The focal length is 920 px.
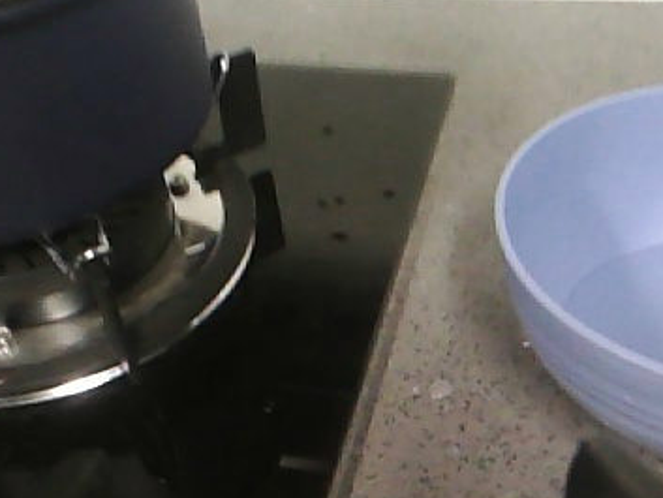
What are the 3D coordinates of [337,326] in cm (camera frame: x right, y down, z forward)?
(0.2, 2.9, 34.9)

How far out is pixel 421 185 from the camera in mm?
415

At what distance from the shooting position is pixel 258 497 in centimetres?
29.4

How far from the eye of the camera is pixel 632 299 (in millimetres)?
338

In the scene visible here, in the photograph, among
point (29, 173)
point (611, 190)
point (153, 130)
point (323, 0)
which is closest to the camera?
point (29, 173)

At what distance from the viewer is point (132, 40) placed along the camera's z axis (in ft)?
0.959

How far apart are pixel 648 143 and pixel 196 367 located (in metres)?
0.185

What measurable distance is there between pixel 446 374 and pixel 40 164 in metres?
0.157

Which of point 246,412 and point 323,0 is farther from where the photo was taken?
point 323,0

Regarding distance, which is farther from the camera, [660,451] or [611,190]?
[611,190]

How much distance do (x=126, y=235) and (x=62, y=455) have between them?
3.45 inches

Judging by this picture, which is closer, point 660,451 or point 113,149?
point 660,451

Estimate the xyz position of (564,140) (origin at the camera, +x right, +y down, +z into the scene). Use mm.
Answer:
(82, -38, 323)

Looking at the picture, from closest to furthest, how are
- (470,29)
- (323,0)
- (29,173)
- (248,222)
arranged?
1. (29,173)
2. (248,222)
3. (470,29)
4. (323,0)

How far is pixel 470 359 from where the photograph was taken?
337 mm

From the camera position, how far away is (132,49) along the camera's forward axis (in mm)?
294

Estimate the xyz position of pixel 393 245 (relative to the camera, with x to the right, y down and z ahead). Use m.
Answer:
(0.026, -0.002, 0.383)

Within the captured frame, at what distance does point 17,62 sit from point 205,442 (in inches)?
5.34

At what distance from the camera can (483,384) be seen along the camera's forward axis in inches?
12.91

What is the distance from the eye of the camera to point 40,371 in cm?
33.5

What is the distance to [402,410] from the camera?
323mm

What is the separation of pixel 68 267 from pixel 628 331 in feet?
0.646

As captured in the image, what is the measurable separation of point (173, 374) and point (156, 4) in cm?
13.0
